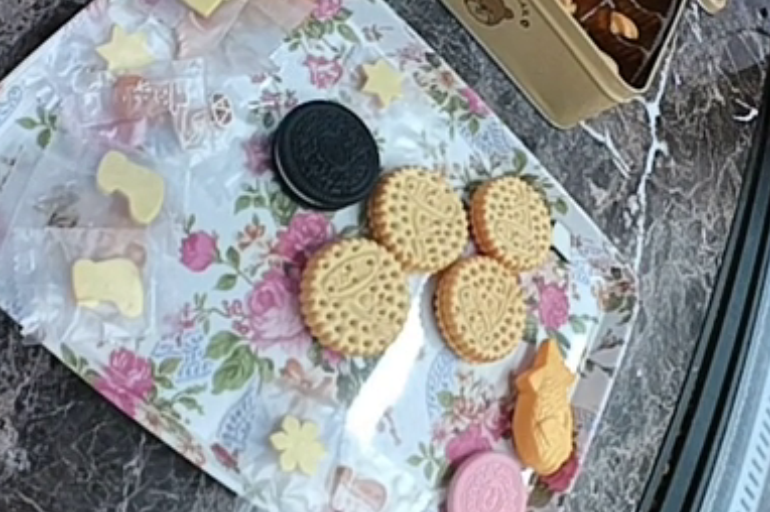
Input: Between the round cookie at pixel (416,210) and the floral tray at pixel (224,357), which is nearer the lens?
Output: The floral tray.
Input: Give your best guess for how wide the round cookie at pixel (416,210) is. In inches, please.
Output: ~1.9in.
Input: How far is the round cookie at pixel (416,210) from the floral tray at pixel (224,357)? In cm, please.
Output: ~10.4cm.
